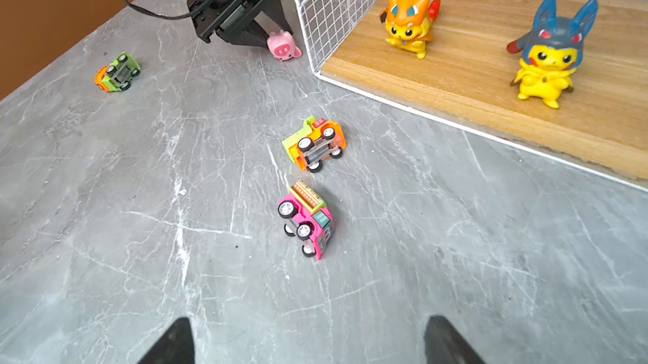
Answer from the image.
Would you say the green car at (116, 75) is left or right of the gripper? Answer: Going by the photo, left.
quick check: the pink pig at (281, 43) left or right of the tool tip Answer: I'm going with left.
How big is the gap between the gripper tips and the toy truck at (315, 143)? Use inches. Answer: 8.2 in from the fingertips.
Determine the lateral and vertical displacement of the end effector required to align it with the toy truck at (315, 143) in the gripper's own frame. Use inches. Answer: Move 0.4 in to the right and 2.1 in down.
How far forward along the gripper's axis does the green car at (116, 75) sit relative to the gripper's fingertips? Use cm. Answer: The green car at (116, 75) is 37.1 cm ahead.
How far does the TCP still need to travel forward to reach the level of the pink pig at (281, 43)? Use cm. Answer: Still 33.5 cm.
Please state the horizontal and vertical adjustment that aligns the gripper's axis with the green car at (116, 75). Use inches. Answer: In gripper coordinates, pointing the fingers straight at the green car at (116, 75) calls for a shift of 9.5 in to the left and 1.9 in down.
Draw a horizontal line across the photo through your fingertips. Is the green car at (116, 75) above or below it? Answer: The green car at (116, 75) appears above the fingertips in the photo.
